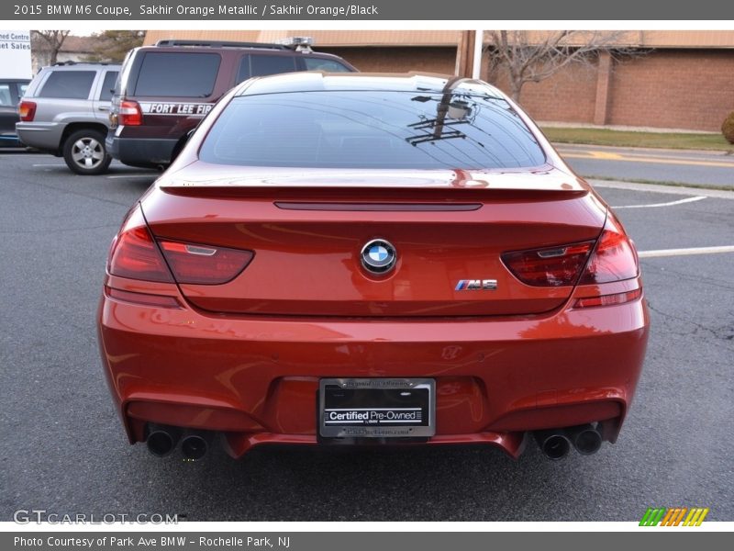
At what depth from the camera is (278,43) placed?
42.3 ft

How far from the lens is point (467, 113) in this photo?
3715 millimetres

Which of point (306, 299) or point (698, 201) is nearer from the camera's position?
point (306, 299)

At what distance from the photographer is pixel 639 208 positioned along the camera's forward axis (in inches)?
412

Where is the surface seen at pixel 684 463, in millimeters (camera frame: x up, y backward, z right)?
(-790, -3469, 1339)

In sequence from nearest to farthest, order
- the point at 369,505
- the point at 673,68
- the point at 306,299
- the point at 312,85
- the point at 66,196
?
the point at 306,299
the point at 369,505
the point at 312,85
the point at 66,196
the point at 673,68

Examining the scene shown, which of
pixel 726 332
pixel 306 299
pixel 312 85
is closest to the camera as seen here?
pixel 306 299

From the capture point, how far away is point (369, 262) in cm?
259

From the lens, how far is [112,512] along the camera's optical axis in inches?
118

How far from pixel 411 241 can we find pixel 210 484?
1.36m

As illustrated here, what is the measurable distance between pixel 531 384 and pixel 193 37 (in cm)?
3404

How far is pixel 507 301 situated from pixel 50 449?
209cm

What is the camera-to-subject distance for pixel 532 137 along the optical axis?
3578 millimetres

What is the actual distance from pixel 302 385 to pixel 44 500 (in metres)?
1.19

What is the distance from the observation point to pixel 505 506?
3.09 m

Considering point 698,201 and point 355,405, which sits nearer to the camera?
point 355,405

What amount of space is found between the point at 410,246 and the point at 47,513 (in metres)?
1.65

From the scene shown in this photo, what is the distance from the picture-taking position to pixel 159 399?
2688mm

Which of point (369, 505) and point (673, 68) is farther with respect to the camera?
point (673, 68)

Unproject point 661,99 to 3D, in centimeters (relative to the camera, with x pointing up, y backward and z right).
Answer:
(728, -3412, 1222)

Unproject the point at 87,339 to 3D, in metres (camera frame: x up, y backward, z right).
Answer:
(-0.38, -4.92, -1.67)

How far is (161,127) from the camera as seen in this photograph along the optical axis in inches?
444

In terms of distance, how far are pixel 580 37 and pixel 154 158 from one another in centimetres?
2290
